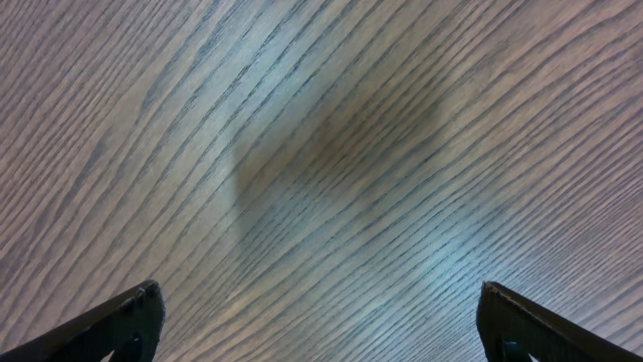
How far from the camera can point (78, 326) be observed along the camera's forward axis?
0.065 m

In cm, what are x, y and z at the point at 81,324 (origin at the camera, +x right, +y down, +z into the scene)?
(-4.9, 3.0, 6.6)

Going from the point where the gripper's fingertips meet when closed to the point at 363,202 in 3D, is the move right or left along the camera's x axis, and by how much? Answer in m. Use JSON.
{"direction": "right", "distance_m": 0.027}

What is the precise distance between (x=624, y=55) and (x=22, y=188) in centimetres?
35.0

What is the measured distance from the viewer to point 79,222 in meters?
0.201

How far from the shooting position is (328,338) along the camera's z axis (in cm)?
21.8

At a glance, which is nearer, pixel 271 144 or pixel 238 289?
pixel 271 144

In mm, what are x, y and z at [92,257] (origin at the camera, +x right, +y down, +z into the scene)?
(-144, 50, 207)

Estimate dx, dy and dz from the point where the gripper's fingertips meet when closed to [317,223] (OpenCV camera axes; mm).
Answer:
(0, -8, 103)

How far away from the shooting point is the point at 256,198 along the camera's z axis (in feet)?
0.639

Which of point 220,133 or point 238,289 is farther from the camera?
point 238,289

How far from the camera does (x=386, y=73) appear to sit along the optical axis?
0.176 meters

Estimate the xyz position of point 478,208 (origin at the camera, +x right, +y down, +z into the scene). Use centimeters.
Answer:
(9.5, 1.7, 19.4)

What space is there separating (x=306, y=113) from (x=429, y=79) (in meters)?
0.069

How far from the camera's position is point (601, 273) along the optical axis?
20.2 centimetres

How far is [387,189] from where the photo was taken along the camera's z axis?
192 mm

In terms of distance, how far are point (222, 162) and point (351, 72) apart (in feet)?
0.291

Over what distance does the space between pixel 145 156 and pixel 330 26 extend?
128 millimetres

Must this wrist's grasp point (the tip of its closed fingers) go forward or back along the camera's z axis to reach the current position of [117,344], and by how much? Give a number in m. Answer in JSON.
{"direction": "back", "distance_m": 0.020}

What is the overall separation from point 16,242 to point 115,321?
7.75 inches

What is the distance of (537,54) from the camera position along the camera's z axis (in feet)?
0.565

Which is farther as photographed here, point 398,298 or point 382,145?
point 398,298

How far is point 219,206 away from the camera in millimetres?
196

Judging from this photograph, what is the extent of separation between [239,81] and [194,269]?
0.120 meters

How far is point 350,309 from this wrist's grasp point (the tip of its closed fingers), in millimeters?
129
